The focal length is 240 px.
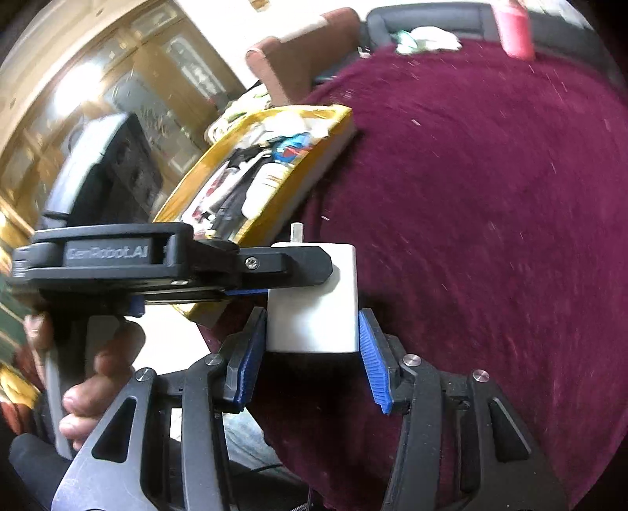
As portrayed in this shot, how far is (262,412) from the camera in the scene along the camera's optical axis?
0.145 meters

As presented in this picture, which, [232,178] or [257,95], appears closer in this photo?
[232,178]

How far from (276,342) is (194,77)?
3459mm

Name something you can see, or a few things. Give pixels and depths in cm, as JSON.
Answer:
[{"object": "tray", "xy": [314, 157], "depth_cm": 22.4}, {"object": "adapter", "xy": [326, 322], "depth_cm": 10.7}]

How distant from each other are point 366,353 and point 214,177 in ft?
0.956

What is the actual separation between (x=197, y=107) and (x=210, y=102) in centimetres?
19.0

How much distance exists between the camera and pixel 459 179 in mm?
175

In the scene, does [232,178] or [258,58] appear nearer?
[232,178]

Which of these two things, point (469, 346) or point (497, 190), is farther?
point (497, 190)

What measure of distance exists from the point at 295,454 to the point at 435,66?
1.905 ft

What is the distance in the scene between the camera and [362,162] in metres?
0.239

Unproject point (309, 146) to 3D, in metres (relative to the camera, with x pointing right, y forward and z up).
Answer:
(-0.001, 0.218, 0.106)

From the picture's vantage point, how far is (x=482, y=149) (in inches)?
7.00

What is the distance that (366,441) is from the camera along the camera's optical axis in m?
0.109

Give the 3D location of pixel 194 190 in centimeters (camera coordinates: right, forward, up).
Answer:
(-16.9, 31.4, 9.5)

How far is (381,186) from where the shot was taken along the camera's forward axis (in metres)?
0.210

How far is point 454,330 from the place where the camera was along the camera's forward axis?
0.124m

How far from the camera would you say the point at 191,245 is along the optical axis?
0.065 m
